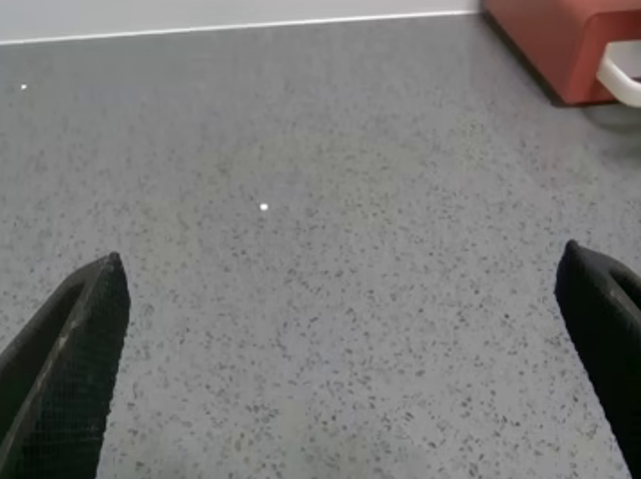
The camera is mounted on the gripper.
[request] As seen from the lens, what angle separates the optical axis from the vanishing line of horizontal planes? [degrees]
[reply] 41
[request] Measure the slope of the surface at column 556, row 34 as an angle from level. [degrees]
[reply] 89
